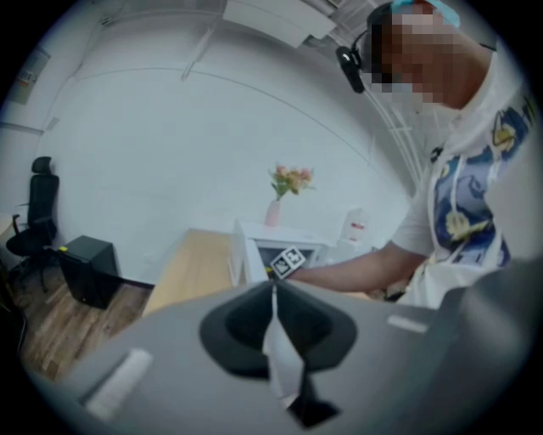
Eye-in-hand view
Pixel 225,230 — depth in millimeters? 1109 millimetres or so.
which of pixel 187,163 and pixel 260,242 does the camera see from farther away pixel 187,163
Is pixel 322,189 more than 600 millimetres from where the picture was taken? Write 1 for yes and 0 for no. 1
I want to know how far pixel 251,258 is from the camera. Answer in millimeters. Close to 276 millimetres.
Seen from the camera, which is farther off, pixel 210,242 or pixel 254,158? Probably pixel 254,158.
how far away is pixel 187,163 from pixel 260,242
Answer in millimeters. Best guess: 945 millimetres.
